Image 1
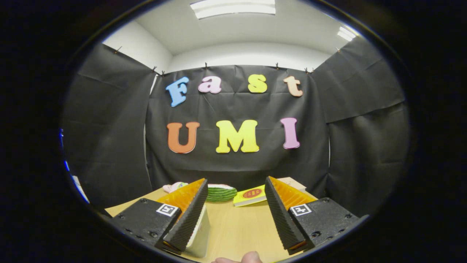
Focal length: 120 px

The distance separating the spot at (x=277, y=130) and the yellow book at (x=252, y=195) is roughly 61.8 centimetres.
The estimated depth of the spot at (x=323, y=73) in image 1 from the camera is 80.3 centimetres.
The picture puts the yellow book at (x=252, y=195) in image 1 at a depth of 63.3 centimetres.
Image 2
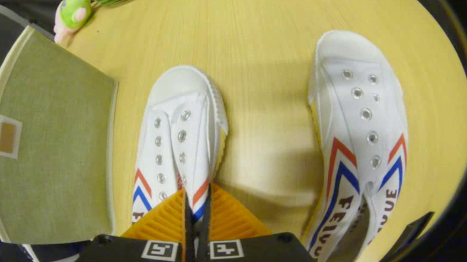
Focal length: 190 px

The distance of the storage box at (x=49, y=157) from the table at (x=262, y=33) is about 28.0 centimetres.
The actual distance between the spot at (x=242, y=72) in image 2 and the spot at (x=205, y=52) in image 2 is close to 6.1 centimetres.
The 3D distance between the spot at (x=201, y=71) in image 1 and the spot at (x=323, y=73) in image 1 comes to 131.4 centimetres.
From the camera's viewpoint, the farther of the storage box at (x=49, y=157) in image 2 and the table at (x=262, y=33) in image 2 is the table.
